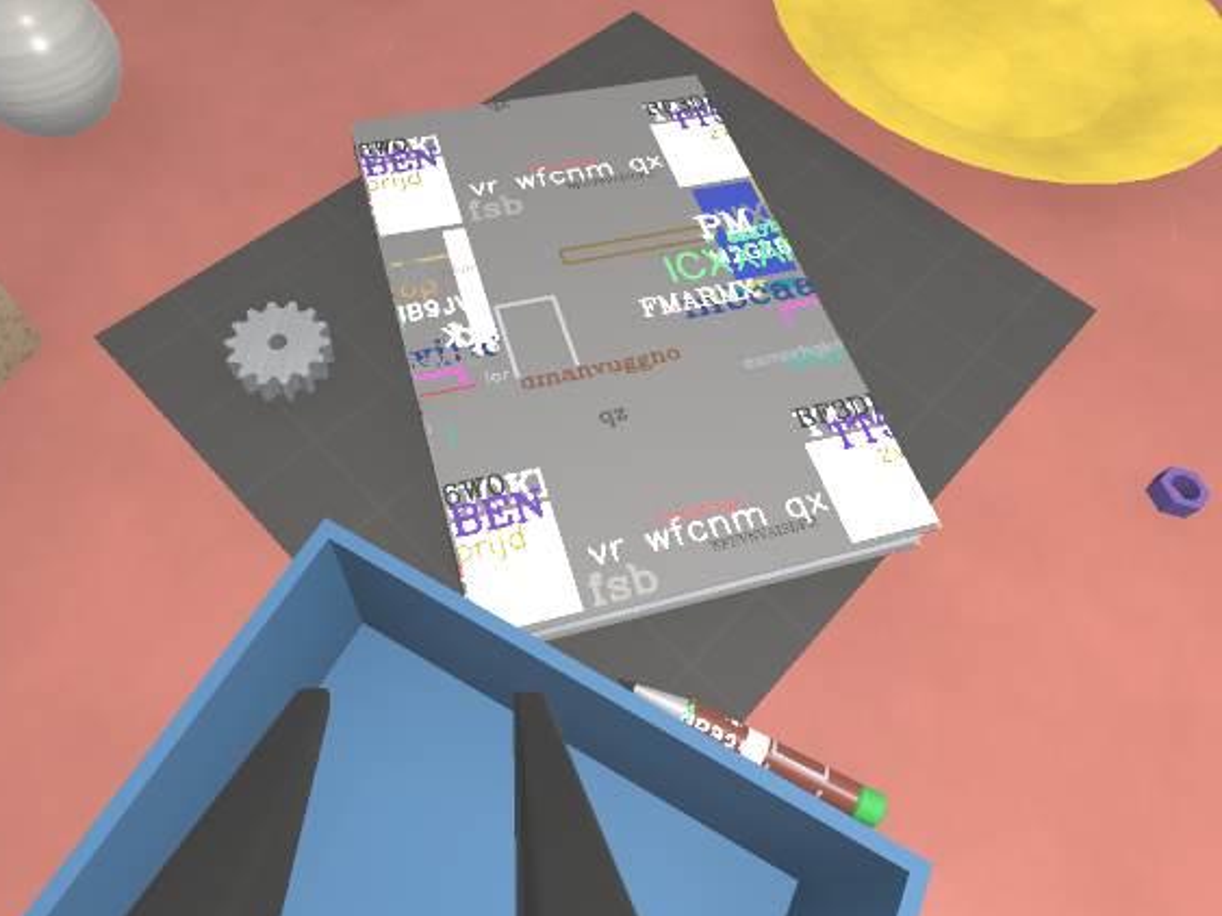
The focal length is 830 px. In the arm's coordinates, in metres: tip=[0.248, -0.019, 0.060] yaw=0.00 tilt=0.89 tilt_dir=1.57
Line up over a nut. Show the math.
Nut: at (1184, 485)
Where the gripper would land if lowered straight down: (448, 798)
Gap right in the image: about 0.275 m
Gap up in the image: about 0.113 m
Image right, in the arm's axes = (cos(yaw), sin(yaw)) = (cos(0.00), sin(0.00)) = (1.000, 0.000)
Image up, in the arm's axes = (-sin(yaw), cos(yaw)) = (0.000, 1.000)
Move = gap right * image right + gap up * image up = 0.275 * (1.000, 0.000) + 0.113 * (0.000, 1.000) = (0.275, 0.113) m
Goal = tip + move = (0.248, -0.019) + (0.275, 0.113) = (0.523, 0.094) m
Length of the move = sqrt(0.275^2 + 0.113^2) = 0.297 m
Already lined up (within 0.02 m)? 0.297 >= 0.02, so no
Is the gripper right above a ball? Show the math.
Ball: at (31, 51)
Where the gripper would land if lowered straight down: (448, 798)
Gap right in the image: about -0.176 m
Gap up in the image: about 0.268 m
Image right, in the arm's axes = (cos(yaw), sin(yaw)) = (cos(0.00), sin(0.00)) = (1.000, 0.000)
Image up, in the arm's axes = (-sin(yaw), cos(yaw)) = (0.000, 1.000)
Move = gap right * image right + gap up * image up = -0.176 * (1.000, 0.000) + 0.268 * (0.000, 1.000) = (-0.176, 0.268) m
Goal = tip + move = (0.248, -0.019) + (-0.176, 0.268) = (0.072, 0.249) m
Length of the move = sqrt((-0.176)^2 + 0.268^2) = 0.321 m
Lined up (within 0.02 m)? 0.321 >= 0.02, so no
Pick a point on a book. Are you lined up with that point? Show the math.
Book: at (621, 361)
Where the gripper would land if lowered straight down: (448, 798)
Gap right in the image: about 0.058 m
Gap up in the image: about 0.152 m
Image right, in the arm's axes = (cos(yaw), sin(yaw)) = (cos(0.00), sin(0.00)) = (1.000, 0.000)
Image up, in the arm's axes = (-sin(yaw), cos(yaw)) = (0.000, 1.000)
Move = gap right * image right + gap up * image up = 0.058 * (1.000, 0.000) + 0.152 * (0.000, 1.000) = (0.058, 0.152) m
Goal = tip + move = (0.248, -0.019) + (0.058, 0.152) = (0.306, 0.133) m
Length of the move = sqrt(0.058^2 + 0.152^2) = 0.163 m
Lined up (within 0.02 m)? 0.163 >= 0.02, so no
